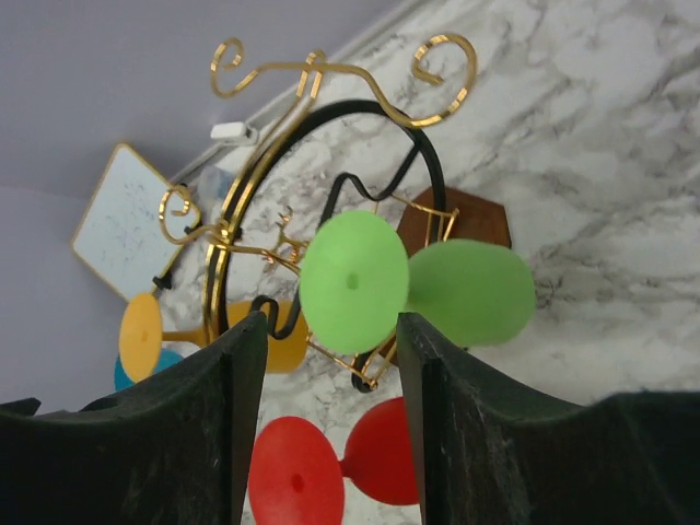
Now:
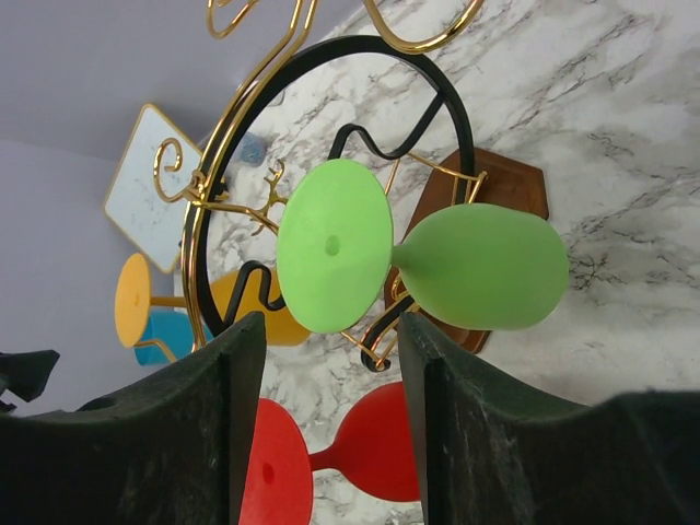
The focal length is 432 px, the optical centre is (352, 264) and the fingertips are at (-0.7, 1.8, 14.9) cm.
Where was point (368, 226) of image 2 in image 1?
[388, 266]
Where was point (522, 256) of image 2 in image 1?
[501, 283]
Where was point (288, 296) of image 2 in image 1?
[312, 326]
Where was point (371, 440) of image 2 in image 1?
[378, 449]
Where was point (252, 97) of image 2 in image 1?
[270, 157]
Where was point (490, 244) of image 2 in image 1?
[477, 274]
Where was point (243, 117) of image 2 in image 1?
[263, 173]
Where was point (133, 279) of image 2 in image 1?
[140, 317]
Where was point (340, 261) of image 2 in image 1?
[359, 295]
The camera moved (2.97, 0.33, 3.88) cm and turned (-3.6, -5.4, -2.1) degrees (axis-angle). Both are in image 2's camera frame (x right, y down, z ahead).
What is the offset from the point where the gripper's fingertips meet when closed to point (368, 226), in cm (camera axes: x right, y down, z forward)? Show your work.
In image 1: (388, 266)
Lens distortion: small
Without the rotation = (388, 266) rotated by (3.6, 5.4, 2.1) degrees = (430, 241)
Shift in x = 430 − 368 = 62 px
Pixels from centre = 430 − 352 = 78 px
Depth = (focal length × move right − pixels from centre × move ahead) / shift = (432 × 2.97 − 78 × 3.88) / 62 = (1283.04 − 302.64) / 62 = 980.4 / 62 = 15.8 cm
Right of the camera = (x − centre x) × depth / focal length = (368 − 352) × 15.8 / 432 = 0.6 cm
Down from the camera = (y − centre y) × depth / focal length = (226 − 264) × 15.8 / 432 = -1.4 cm
Offset = (right, down, depth) − fingertips = (0.6, -1.4, 15.8) − (-0.7, 1.8, 14.9) = (1.3, -3.2, 0.9) cm
Between the fingers? no
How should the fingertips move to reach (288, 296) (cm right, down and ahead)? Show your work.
In image 1: (312, 326)
Lens distortion: small
Without the rotation = (312, 326) rotated by (3.6, 5.4, 2.1) degrees = (351, 298)
Shift in x = 351 − 288 = 63 px
Pixels from centre = 351 − 352 = -1 px
Depth = (focal length × move right − pixels from centre × move ahead) / shift = (432 × 2.97 − (-1) × 3.88) / 63 = (1283.04 − (-3.88)) / 63 = 1286.92 / 63 = 20.4 cm
Right of the camera = (x − centre x) × depth / focal length = (288 − 352) × 20.4 / 432 = -3.0 cm
Down from the camera = (y − centre y) × depth / focal length = (296 − 264) × 20.4 / 432 = 1.5 cm
Offset = (right, down, depth) − fingertips = (-3.0, 1.5, 20.4) − (-0.7, 1.8, 14.9) = (-2.3, -0.3, 5.5) cm
Between the fingers? no
